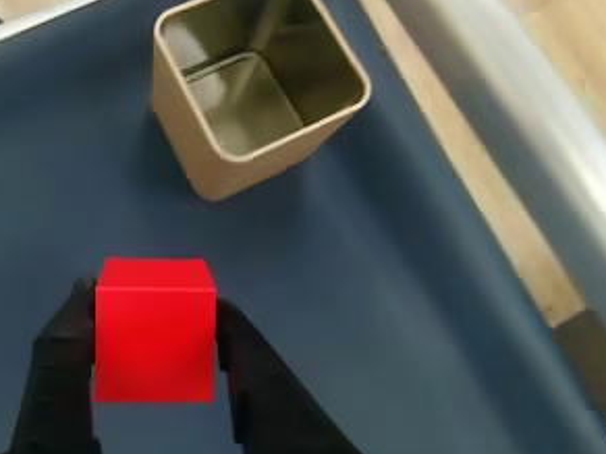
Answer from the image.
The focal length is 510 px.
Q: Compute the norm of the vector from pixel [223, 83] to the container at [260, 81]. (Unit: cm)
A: 2.3
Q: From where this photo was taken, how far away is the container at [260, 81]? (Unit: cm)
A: 29.8
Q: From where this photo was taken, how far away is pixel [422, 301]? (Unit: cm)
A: 31.8
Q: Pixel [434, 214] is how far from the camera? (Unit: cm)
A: 32.7
